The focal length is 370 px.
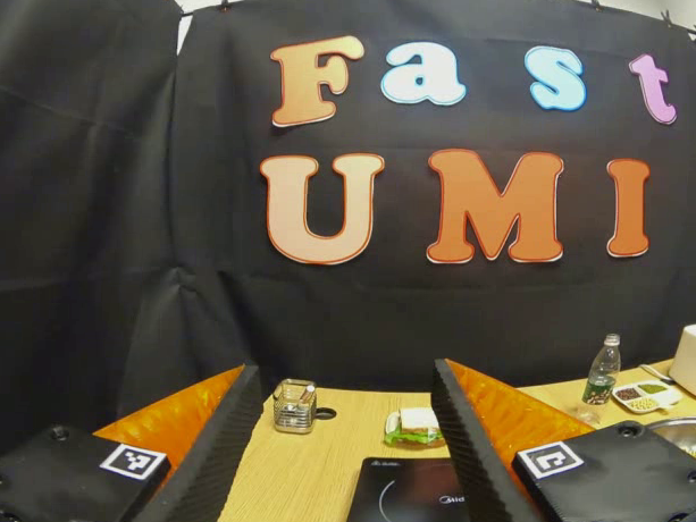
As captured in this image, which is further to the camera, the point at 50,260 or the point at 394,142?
the point at 394,142

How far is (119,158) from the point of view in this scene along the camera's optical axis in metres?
0.72

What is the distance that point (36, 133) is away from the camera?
1.512 ft

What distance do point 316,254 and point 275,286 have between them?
15.5cm

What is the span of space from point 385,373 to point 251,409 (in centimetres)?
87.1

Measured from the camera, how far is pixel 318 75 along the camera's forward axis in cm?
92.6

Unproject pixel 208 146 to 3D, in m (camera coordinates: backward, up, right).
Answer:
(-0.973, 0.375, -0.419)

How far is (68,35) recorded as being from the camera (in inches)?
17.98

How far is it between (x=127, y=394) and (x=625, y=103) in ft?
5.51

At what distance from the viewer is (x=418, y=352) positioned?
930mm

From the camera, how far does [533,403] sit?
105mm

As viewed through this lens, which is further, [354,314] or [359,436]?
[354,314]

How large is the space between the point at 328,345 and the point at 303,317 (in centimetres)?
11.1

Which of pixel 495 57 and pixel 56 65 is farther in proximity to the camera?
pixel 495 57

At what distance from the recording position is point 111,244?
71.5cm

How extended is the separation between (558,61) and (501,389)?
1154 mm

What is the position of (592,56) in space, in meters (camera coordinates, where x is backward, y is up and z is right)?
(-0.788, 0.701, 0.804)

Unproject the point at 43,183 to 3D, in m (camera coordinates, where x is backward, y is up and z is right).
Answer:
(-0.503, 0.140, -0.587)

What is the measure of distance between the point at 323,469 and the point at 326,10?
1381 mm

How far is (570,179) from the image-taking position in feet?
2.76

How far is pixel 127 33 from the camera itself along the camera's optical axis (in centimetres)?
64.7
